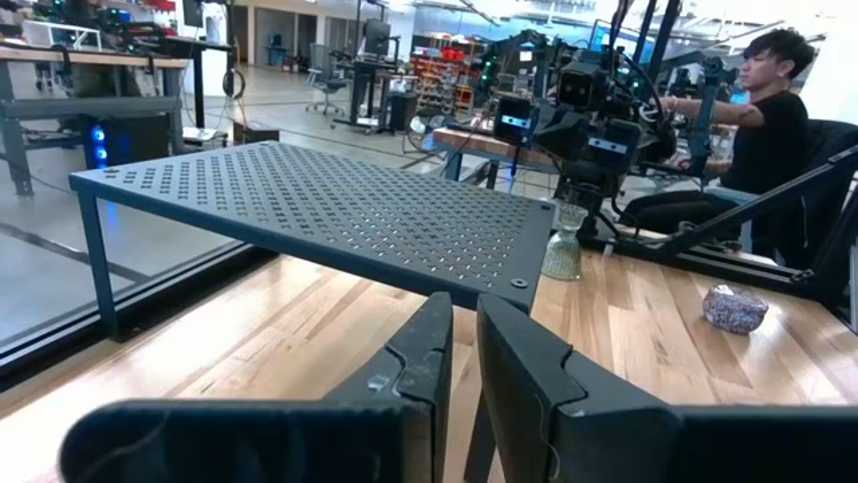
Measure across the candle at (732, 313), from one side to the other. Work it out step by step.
Actual span ≈ 5.4 cm
Edge pixels: (727, 330), (741, 288)
Apparent span = √((741 − 727)² + (330 − 288)²) = 44 px
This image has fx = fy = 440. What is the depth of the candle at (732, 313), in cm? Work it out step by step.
Distance from the camera = focal length × actual span ÷ apparent span = 440 × 5.4 ÷ 44 = 54.0 cm
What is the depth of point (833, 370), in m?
0.463
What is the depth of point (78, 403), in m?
0.283
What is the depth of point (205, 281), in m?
0.428
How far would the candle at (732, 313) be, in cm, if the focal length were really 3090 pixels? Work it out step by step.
Distance from the camera = focal length × actual span ÷ apparent span = 3090 × 5.4 ÷ 44 = 379.2 cm
